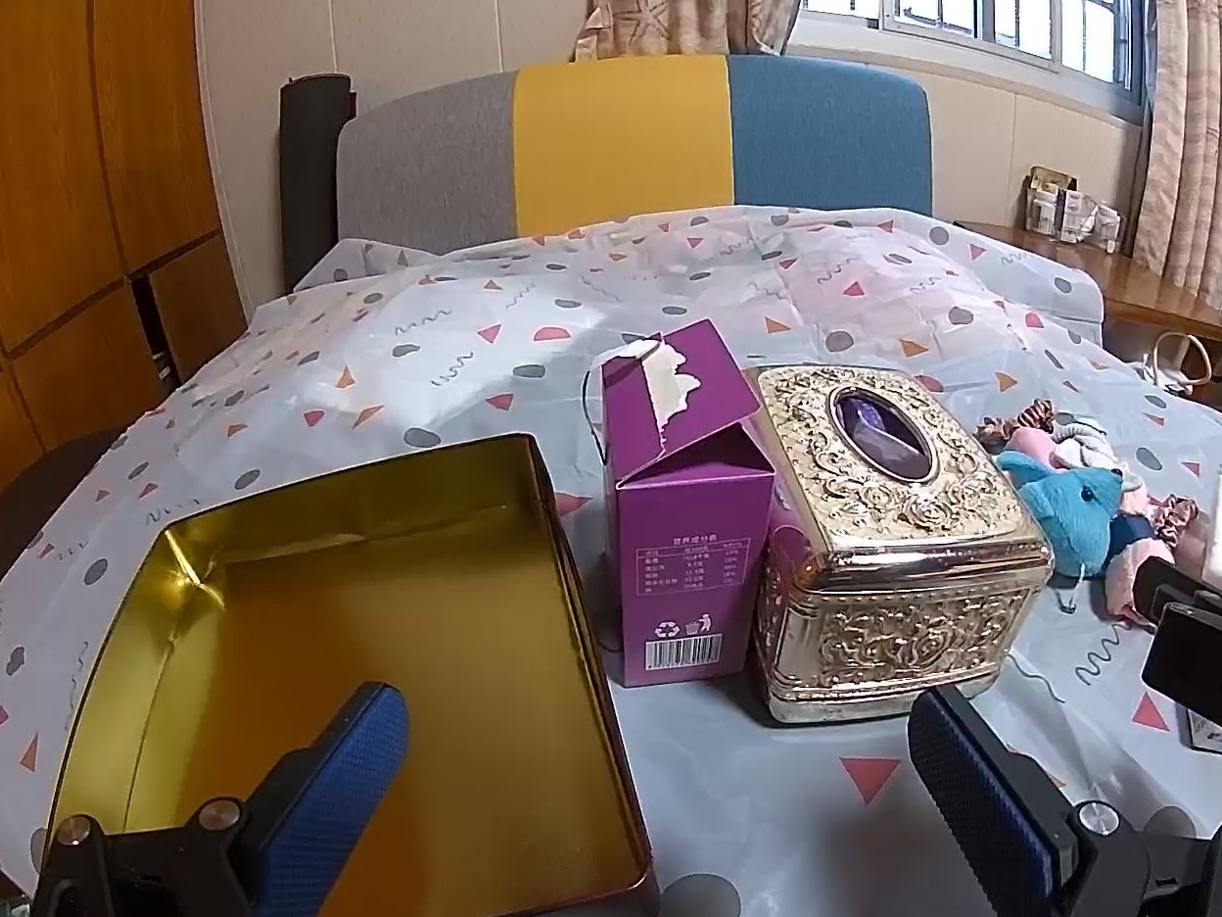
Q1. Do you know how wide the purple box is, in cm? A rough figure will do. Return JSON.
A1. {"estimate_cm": 6}

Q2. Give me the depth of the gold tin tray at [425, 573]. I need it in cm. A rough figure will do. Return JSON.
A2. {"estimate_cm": 34}

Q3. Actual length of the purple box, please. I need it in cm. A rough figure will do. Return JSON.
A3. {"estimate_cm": 16}

